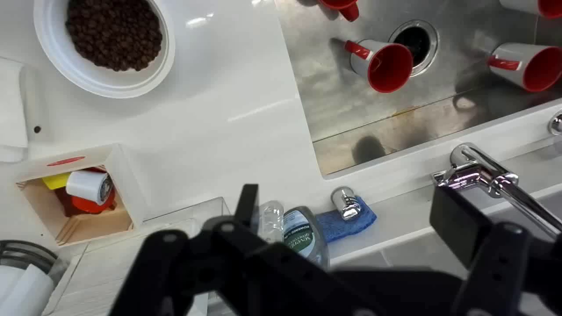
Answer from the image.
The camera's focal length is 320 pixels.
the box at (125, 180) observed depth:
51.4cm
greater camera distance (the spot at (118, 65), the spot at (395, 109)):
the spot at (395, 109)
the sink at (316, 101)–the box at (125, 180) distance:
34.0cm
the spot at (415, 207) depth beyond the spot at (265, 38):
15.9cm
camera-to-spot at (217, 288) distance:
11.7cm
the spot at (265, 38) → the spot at (457, 97) length:
37.8cm
viewer distance to the sink at (316, 101):
55.8cm
